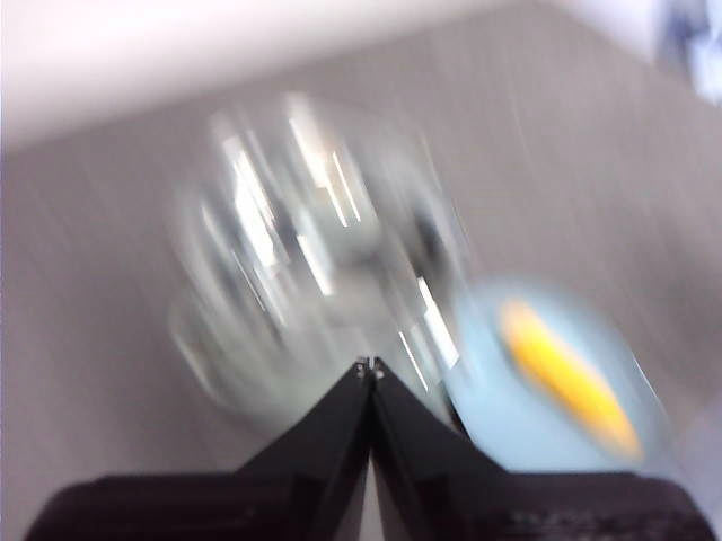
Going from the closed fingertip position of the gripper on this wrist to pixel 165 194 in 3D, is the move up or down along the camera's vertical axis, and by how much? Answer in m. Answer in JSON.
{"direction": "up", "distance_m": 0.126}

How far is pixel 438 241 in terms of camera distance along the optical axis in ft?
1.532

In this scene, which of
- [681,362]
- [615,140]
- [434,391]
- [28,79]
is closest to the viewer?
[434,391]

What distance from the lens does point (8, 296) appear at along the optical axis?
54.2 cm

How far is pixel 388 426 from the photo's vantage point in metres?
0.093

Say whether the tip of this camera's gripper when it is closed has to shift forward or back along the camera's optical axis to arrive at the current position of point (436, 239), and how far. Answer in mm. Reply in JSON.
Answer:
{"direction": "forward", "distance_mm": 338}

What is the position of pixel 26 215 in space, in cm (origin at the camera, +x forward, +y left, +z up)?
(62.1, 41.4, 6.7)

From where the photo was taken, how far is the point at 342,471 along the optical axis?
0.283ft

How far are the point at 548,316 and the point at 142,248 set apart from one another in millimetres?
468

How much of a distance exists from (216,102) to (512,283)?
0.511 m

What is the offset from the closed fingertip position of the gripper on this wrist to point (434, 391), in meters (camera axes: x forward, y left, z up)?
(0.353, -0.062, -0.087)

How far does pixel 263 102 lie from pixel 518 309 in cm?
49.3

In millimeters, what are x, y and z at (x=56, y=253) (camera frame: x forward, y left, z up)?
(587, 356, 21)

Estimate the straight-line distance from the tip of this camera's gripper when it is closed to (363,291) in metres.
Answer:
0.411

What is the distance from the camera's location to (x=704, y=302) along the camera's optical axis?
1.934 feet

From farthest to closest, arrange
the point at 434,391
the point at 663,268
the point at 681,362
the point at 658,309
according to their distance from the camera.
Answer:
the point at 663,268 > the point at 658,309 > the point at 681,362 > the point at 434,391

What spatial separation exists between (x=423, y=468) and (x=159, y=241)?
1.948 feet

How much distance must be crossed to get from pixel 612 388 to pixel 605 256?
0.194 metres

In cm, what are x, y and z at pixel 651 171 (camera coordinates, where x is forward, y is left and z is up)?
(74.2, -40.6, 14.3)

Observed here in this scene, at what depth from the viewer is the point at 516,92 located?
840 mm

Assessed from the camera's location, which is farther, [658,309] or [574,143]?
[574,143]

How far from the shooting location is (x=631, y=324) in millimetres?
563

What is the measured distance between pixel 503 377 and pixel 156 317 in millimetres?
361

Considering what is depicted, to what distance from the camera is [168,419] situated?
465mm

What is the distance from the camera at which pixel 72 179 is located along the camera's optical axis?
2.179 feet

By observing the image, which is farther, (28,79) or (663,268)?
(28,79)

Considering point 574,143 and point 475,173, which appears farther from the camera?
point 574,143
